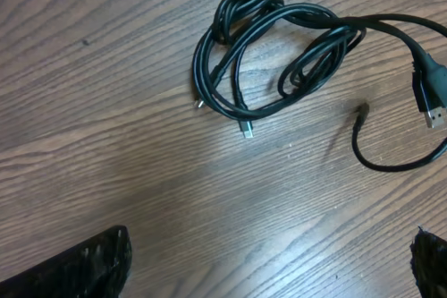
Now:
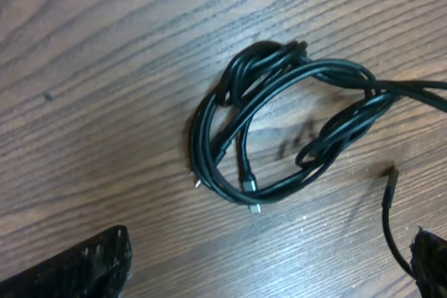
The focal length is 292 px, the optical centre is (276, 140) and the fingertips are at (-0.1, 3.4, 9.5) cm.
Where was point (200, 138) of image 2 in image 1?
[200, 62]
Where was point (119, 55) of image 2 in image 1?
[138, 9]
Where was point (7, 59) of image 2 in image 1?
[55, 13]
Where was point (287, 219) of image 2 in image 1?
[276, 146]
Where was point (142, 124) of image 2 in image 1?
[157, 64]
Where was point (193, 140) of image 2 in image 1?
[195, 64]
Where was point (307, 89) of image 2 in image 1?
[288, 36]
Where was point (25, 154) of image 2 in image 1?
[69, 86]
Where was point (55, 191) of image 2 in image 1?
[91, 116]
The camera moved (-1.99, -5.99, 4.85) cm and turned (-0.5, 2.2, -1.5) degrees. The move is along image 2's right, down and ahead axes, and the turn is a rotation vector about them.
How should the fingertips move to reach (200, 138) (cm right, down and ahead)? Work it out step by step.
Same point in image 1: (200, 62)
Lens distortion: small
Without the rotation = (200, 62) rotated by (0.5, -2.2, 1.5) degrees = (190, 56)
Disparity in y = 56 − 138 = -82 px
Pixels from centre = 56 − 140 = -84 px
Depth = (focal length × move down − pixels from centre × move ahead) ÷ disparity = (292 × (-5.99) − (-84) × 4.85) ÷ (-82) = (-1749.08 − (-407.4)) ÷ (-82) = -1341.68 ÷ (-82) = 16.4 cm
Right of the camera = (x − centre x) × depth ÷ focal length = (200 − 276) × 16.4 ÷ 292 = -4.3 cm
Down from the camera = (y − centre y) × depth ÷ focal length = (138 − 140) × 16.4 ÷ 292 = -0.1 cm
From the fingertips = (right, down, depth) − fingertips = (-4.3, -0.1, 16.4) − (-0.1, 3.4, 9.5) = (-4.2, -3.5, 6.9) cm
Between the fingers? no
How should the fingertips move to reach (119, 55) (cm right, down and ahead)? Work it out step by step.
Same point in image 1: (138, 9)
Lens distortion: small
Without the rotation = (138, 9) rotated by (0.5, -2.2, 1.5) degrees = (127, 0)
Disparity in y = 0 − 55 = -55 px
Pixels from centre = 0 − 140 = -140 px
Depth = (focal length × move down − pixels from centre × move ahead) ÷ disparity = (292 × (-5.99) − (-140) × 4.85) ÷ (-55) = (-1749.08 − (-679)) ÷ (-55) = -1070.08 ÷ (-55) = 19.5 cm
Right of the camera ≈ -10.6 cm
Down from the camera ≈ -5.8 cm
From the fingertips = (right, down, depth) − fingertips = (-10.6, -5.8, 19.5) − (-0.1, 3.4, 9.5) = (-10.5, -9.2, 10.0) cm
Between the fingers? no
